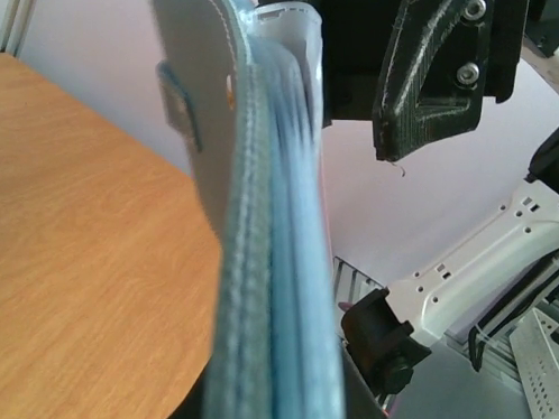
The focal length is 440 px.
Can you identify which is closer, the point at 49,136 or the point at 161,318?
the point at 161,318

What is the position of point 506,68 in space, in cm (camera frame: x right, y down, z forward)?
(8.5, -5.3, 16.1)

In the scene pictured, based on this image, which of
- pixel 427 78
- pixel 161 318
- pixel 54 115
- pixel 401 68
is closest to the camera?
pixel 401 68

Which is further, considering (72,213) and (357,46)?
(72,213)

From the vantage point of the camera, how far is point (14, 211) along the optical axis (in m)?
0.50

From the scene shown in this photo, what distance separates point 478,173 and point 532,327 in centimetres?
37.1

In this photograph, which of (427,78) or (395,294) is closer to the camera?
(427,78)

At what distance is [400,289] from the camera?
1.534 feet

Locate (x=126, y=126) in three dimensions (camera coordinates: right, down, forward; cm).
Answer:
(-27.9, -15.3, 79.1)

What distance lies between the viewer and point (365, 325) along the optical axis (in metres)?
0.47

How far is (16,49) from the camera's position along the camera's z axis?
31.30 inches

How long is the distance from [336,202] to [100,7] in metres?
0.53

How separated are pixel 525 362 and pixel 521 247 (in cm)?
51.0

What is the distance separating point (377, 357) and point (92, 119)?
60.0 cm

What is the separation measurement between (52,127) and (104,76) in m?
0.16

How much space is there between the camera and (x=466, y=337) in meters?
0.80

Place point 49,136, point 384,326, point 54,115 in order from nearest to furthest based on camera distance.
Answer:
point 384,326
point 49,136
point 54,115

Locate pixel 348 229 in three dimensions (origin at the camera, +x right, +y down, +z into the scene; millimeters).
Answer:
(123, 34, 789)

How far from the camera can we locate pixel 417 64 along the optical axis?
0.11m

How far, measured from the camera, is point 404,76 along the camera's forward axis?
107mm

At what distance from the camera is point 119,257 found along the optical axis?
0.54 meters

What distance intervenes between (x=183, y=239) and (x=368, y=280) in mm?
365

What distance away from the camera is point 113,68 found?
765mm
